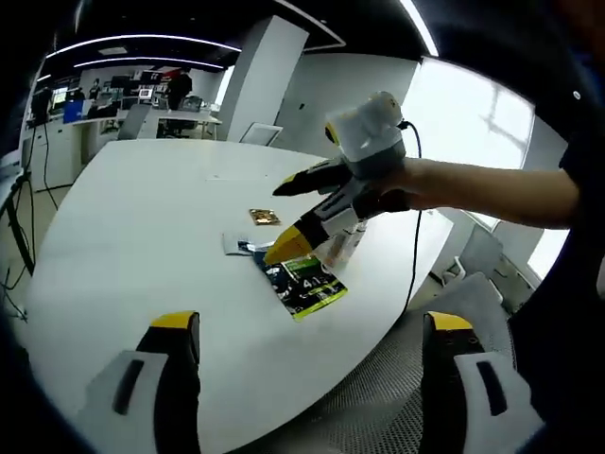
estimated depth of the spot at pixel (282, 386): 0.165 metres
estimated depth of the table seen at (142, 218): 0.293 metres
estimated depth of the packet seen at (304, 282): 0.317 metres
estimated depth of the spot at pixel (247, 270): 0.302 metres
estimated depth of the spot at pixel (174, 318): 0.082 metres
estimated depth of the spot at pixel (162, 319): 0.077 metres
